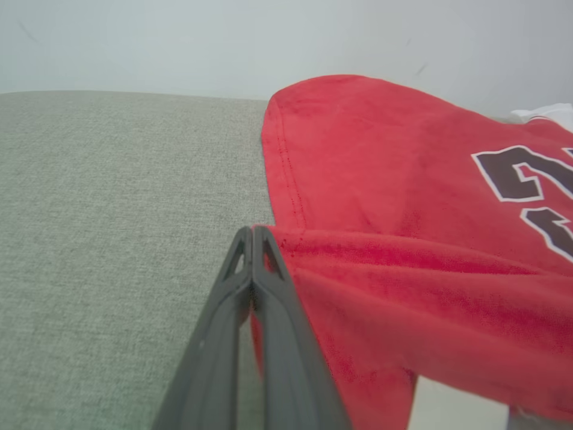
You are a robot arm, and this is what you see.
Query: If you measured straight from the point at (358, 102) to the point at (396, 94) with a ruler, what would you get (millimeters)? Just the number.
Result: 34
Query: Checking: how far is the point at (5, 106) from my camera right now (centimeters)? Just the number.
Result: 23.9
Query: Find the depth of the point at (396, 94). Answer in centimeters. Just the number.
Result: 25.6
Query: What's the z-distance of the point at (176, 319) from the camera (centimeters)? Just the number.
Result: 11.5
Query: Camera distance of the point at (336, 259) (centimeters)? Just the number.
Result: 14.7
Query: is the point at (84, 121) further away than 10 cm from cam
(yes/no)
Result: Yes.
